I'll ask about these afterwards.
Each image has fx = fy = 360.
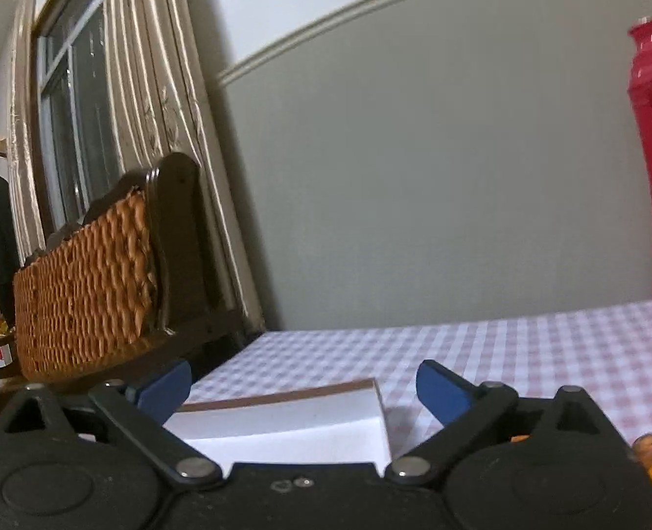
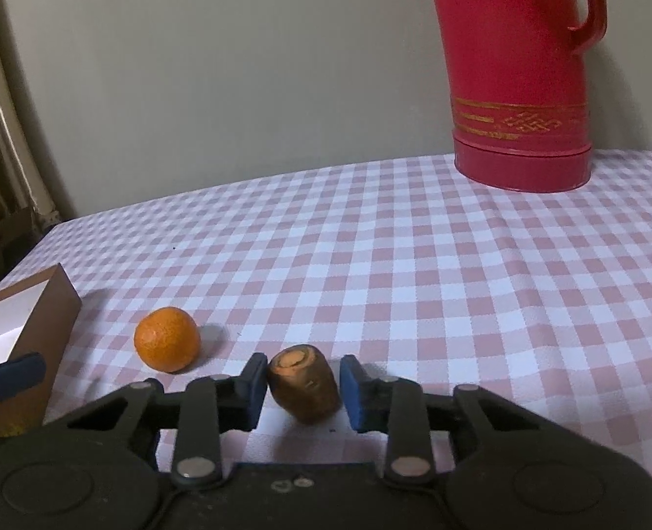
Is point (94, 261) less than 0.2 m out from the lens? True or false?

False

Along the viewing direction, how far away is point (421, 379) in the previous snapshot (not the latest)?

Approximately 0.129 m

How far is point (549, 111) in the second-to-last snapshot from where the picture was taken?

Approximately 0.417 m

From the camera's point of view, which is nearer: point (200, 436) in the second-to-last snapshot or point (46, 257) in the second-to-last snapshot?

Point (200, 436) in the second-to-last snapshot

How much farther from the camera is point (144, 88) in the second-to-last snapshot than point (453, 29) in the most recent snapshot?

0.445 m

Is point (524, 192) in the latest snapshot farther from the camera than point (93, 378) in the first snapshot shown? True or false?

False

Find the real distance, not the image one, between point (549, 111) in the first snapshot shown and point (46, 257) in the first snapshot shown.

Approximately 1.478 m

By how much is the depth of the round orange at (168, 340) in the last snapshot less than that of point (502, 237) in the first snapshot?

0.316 m

